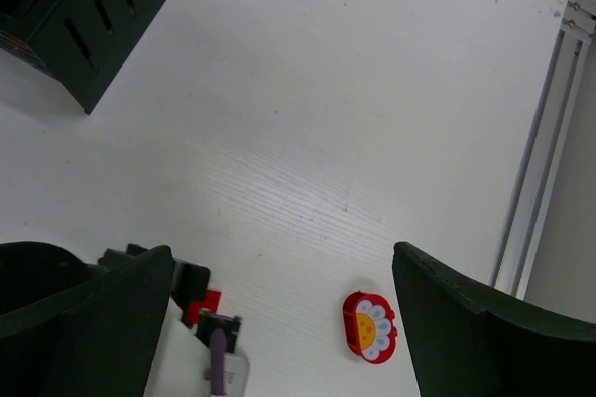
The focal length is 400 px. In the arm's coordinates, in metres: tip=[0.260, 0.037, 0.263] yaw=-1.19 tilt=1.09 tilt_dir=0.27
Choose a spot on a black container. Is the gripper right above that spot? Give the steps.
Black container: at (71, 16)
Going straight down, the gripper lands at: (240, 271)
Error right in the picture ≈ -0.128 m
Error up in the picture ≈ 0.171 m
Picture right, in the arm's axes = (cos(yaw), sin(yaw)) = (cos(-1.19), sin(-1.19)) = (0.372, -0.928)
Picture up, in the arm's axes = (-sin(yaw), cos(yaw)) = (0.928, 0.372)
Move = error right × picture right + error up × picture up = -0.128 × (0.372, -0.928) + 0.171 × (0.928, 0.372) = (0.111, 0.182) m
Target = tip + move = (0.260, 0.037) + (0.111, 0.182) = (0.371, 0.219) m
Length of the move = √(0.111² + 0.182²) = 0.213 m
Lined up (within 0.02 m)? 0.213 ≥ 0.02, so no
